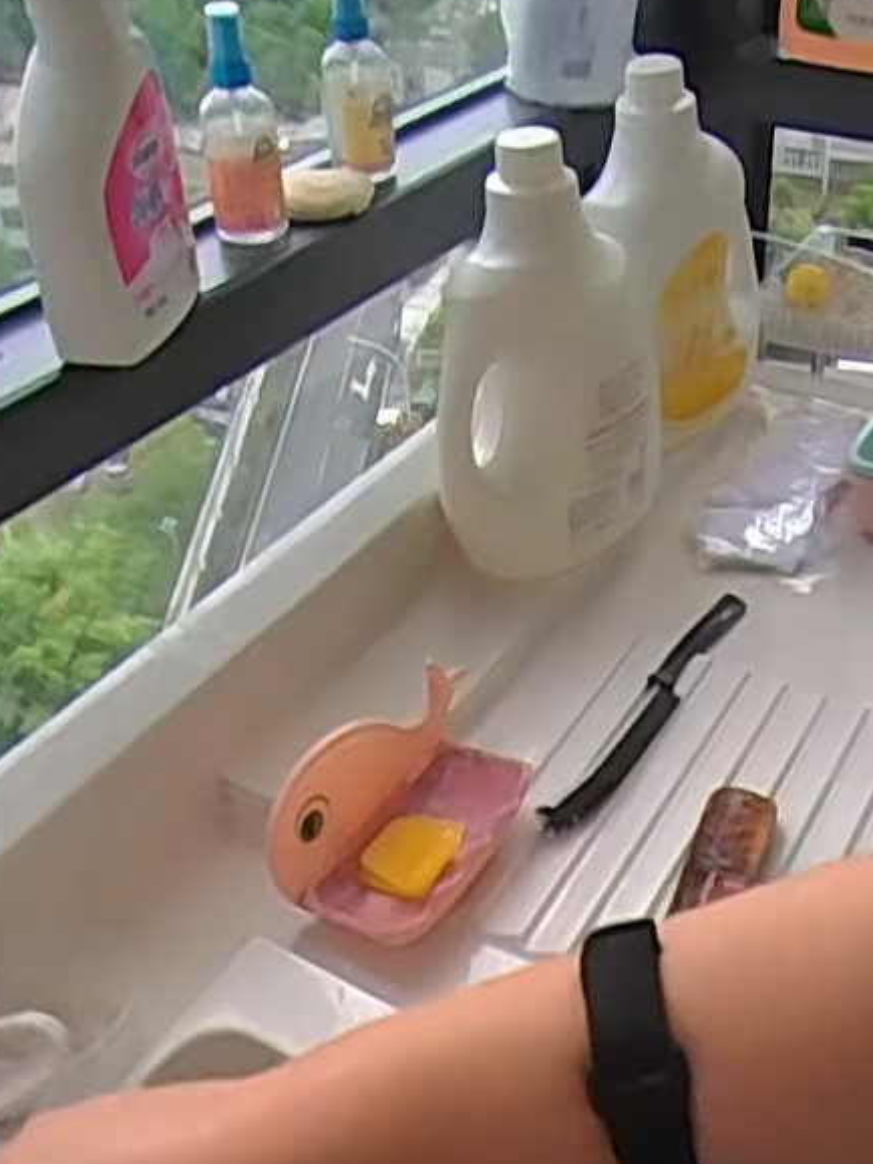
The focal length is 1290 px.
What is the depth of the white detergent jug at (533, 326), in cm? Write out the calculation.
Endpoints: (545, 127), (545, 580)
Actual size ≈ 29.0 cm
Size in the image = 580 - 127 = 453 px
Depth = focal length · actual size / size in the image = 1290 · 29.0 / 453 = 82.6 cm
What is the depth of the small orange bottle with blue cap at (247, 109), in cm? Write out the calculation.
Endpoints: (219, 0), (255, 247)
Actual size ≈ 14.5 cm
Size in the image = √((255 - 219)² + (247 - 0)²) = 250 px
Depth = focal length · actual size / size in the image = 1290 · 14.5 / 250 = 74.8 cm
